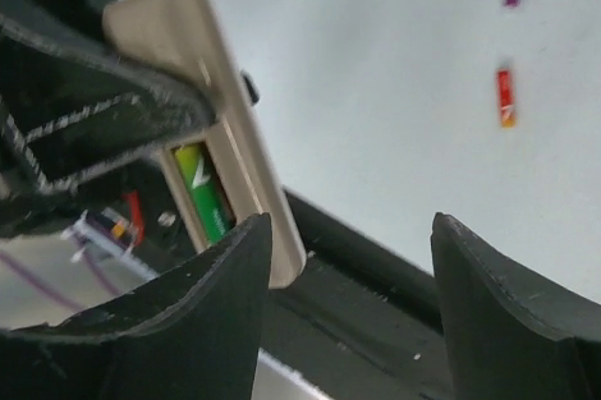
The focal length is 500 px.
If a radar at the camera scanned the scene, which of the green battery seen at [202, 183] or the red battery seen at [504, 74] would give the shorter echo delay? The green battery
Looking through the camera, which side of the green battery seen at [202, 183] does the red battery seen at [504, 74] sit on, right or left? Right
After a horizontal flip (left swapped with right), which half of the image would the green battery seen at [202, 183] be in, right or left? Right
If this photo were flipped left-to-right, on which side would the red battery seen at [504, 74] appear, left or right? Left
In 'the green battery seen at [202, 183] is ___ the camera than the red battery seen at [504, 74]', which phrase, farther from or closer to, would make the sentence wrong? Farther from
